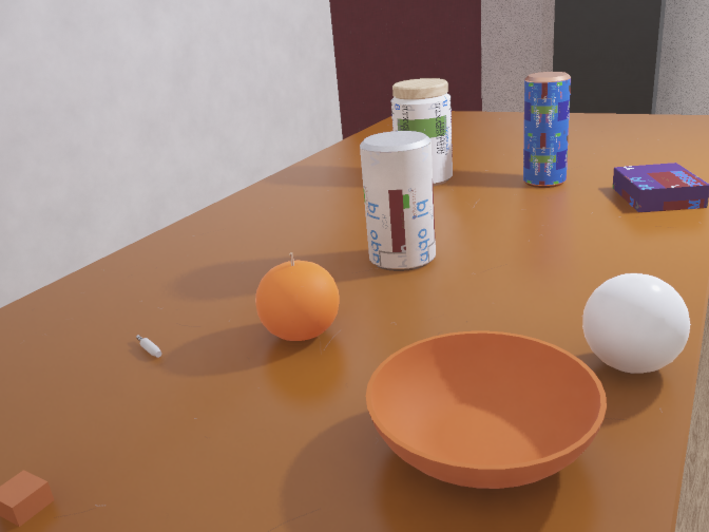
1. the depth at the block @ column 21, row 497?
371 mm
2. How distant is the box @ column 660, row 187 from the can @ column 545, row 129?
152 mm
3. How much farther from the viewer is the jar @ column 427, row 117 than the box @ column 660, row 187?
120 mm
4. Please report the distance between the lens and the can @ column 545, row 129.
794 mm
